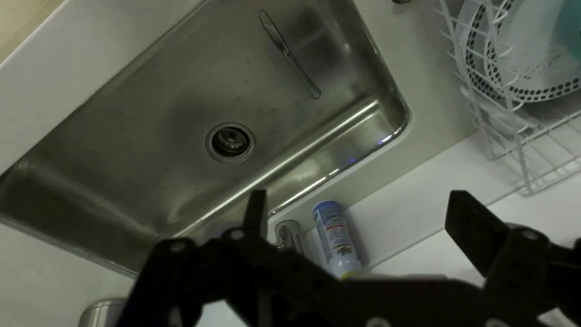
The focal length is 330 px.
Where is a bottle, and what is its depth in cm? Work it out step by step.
Pixel: (343, 262)
Opposite edges: (321, 244), (349, 234)
Apparent size = sqrt((349 - 321)**2 + (244 - 234)**2) = 30 px
Real size ~ 6.3 cm
Distance = focal length * real size / apparent size = 330 * 6.3 / 30 = 69.3 cm
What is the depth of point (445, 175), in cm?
74.2
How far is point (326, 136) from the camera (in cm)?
85.4
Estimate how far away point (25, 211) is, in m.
0.78
